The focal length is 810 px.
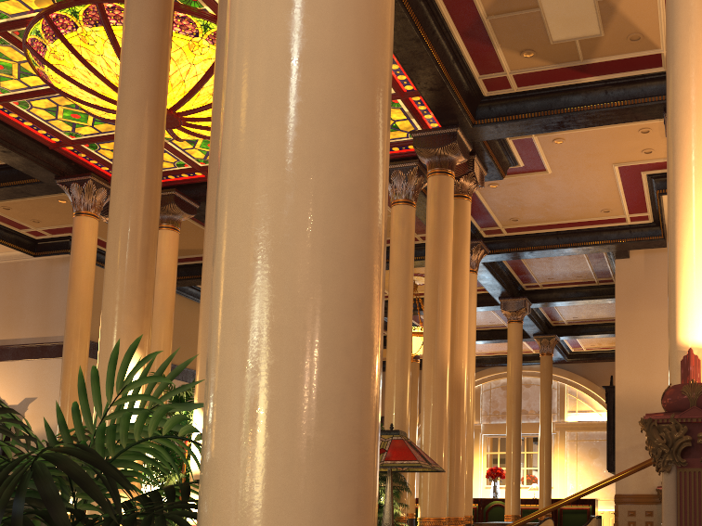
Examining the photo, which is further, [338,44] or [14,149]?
[14,149]

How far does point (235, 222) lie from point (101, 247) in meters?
16.4

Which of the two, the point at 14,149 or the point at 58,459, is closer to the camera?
the point at 58,459

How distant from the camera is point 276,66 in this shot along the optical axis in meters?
1.69

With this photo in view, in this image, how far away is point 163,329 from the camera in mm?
12955

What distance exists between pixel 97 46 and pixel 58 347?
9221 millimetres

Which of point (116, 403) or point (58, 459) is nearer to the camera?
point (58, 459)

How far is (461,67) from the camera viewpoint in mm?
9919

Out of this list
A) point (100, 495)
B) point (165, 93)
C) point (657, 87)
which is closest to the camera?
point (100, 495)

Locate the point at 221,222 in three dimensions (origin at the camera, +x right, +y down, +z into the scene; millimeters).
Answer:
(-250, -74, 1673)

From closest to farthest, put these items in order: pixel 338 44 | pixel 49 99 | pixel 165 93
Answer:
pixel 338 44 → pixel 165 93 → pixel 49 99

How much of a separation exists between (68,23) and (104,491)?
8.35m

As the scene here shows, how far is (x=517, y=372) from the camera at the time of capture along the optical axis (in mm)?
18006

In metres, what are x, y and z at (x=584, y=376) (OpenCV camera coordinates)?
(7.75, 3.64, 25.92)

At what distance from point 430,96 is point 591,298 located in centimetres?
981

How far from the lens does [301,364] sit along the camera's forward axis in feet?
4.94

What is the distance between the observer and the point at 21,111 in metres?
11.8

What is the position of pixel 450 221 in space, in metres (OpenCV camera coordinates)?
(1.29, -0.54, 10.67)

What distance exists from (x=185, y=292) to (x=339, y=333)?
18.5 meters

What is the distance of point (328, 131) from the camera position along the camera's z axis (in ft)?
5.41

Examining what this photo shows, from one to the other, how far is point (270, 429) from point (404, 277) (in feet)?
33.1

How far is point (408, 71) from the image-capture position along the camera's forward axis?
9619 millimetres

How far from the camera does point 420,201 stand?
1325 cm
